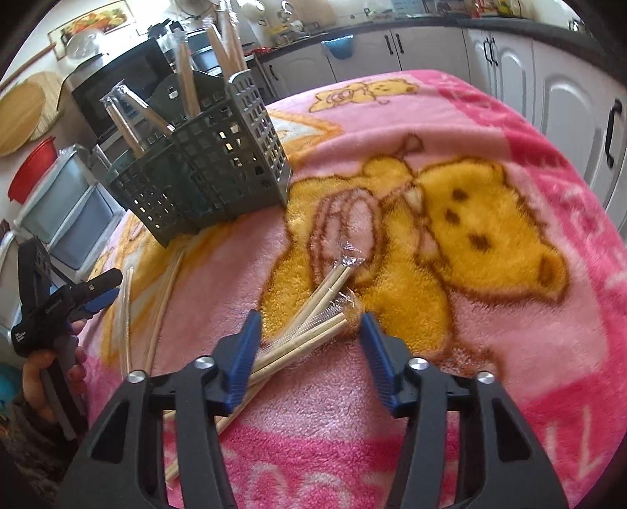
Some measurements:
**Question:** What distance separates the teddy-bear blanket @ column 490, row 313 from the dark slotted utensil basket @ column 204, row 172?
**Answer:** 0.229 metres

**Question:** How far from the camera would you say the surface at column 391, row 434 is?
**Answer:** 0.081 metres

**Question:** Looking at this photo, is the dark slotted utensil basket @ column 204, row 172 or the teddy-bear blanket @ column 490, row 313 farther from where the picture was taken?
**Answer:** the dark slotted utensil basket

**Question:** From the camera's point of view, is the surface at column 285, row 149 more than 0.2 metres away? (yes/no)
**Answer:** yes

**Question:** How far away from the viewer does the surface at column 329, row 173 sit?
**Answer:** 0.218 metres

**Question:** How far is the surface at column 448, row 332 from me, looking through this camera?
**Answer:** 0.100 metres

